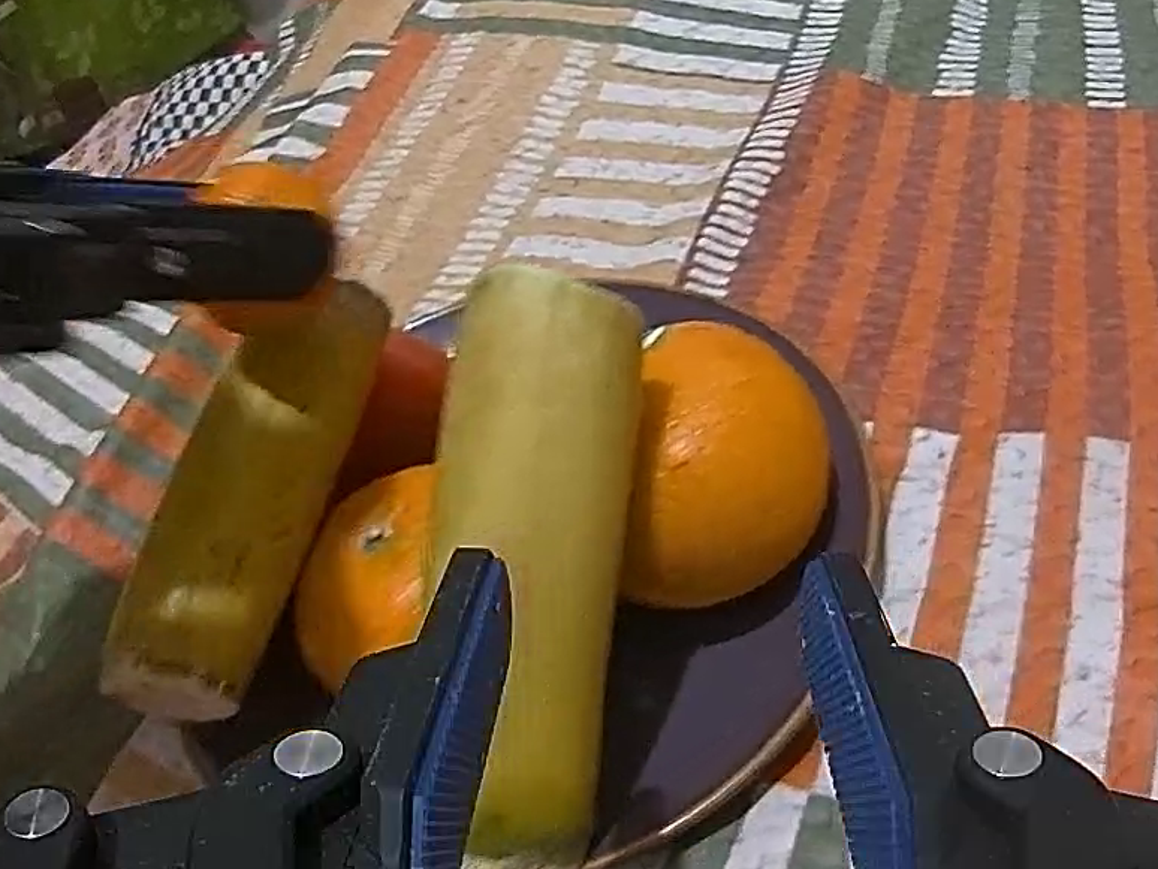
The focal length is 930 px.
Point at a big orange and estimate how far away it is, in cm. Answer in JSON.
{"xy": [736, 461], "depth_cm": 18.8}
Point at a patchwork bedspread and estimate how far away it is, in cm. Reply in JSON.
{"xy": [1086, 150], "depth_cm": 32.5}
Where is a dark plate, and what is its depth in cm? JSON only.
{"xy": [703, 718], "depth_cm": 18.5}
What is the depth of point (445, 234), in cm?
36.1
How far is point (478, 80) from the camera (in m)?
0.416
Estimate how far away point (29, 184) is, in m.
0.171
